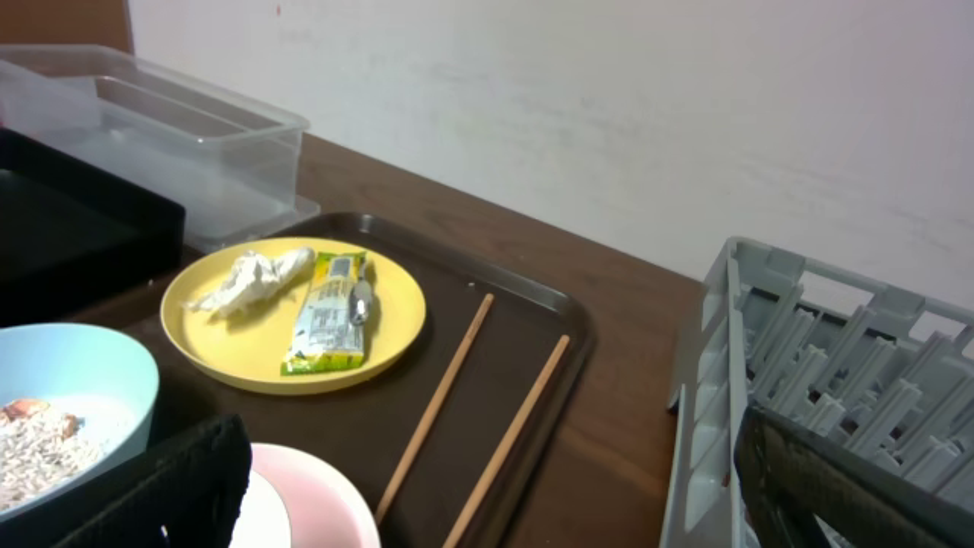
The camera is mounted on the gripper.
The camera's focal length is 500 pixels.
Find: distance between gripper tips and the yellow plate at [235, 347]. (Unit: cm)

29.6 centimeters

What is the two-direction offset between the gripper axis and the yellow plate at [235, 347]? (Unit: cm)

17.1 centimeters left, 11.6 centimeters down

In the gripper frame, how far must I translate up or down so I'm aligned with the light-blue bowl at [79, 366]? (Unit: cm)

8.9 centimeters down

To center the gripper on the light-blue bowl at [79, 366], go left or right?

left

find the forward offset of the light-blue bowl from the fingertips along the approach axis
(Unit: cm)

15.1 centimeters

